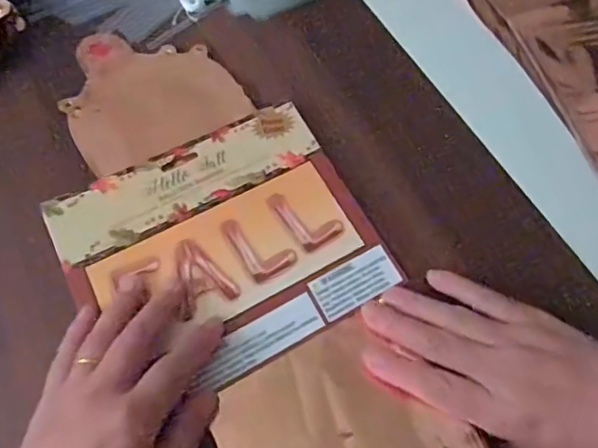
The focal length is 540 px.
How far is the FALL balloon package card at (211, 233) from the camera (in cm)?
35.8
